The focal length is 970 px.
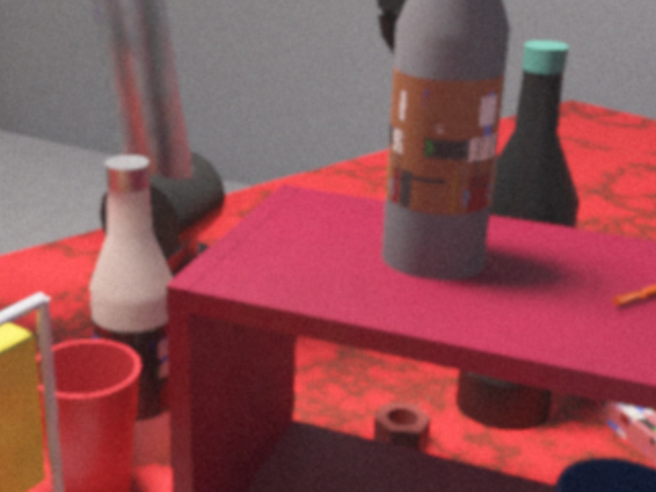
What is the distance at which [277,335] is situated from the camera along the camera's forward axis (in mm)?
693

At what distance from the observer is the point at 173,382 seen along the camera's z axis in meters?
0.56

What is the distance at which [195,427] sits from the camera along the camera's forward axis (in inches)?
22.60

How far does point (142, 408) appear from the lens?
0.70 meters

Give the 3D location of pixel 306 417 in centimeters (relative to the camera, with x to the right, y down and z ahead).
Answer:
(-1.8, 13.9, 79.5)

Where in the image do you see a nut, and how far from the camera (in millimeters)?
(402, 425), 785 millimeters

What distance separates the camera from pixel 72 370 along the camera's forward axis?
0.68 metres

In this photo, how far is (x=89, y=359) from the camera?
68.2 centimetres

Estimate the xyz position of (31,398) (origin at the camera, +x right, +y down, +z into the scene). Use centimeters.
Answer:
(-17.0, 8.8, 54.6)

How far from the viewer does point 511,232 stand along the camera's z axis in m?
0.63

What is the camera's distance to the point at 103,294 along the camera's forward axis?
2.196ft

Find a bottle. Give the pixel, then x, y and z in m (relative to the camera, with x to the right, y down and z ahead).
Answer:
[447, 83], at (0.062, -0.085, 0.512)
